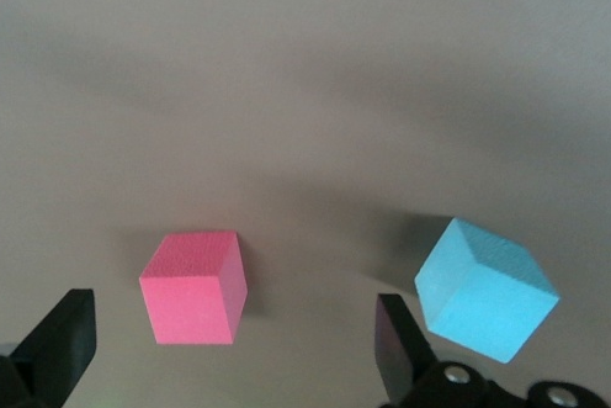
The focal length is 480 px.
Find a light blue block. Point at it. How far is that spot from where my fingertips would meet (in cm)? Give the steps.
Where the fingertips would meet: at (236, 316), depth ≈ 16.4 cm
Light blue block: at (485, 293), depth ≈ 30.4 cm
Ahead = object depth - fingertip depth = 30.4 - 16.4 = 14.0 cm
Right of the fingertips ≈ 15.1 cm
Down from the fingertips ≈ 3.9 cm
Distance = √(ahead² + right² + down²) = √(14.0² + 15.1² + 3.9²) = 21.0 cm
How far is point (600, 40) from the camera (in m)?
0.300
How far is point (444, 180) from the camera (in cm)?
34.5
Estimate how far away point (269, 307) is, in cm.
40.3
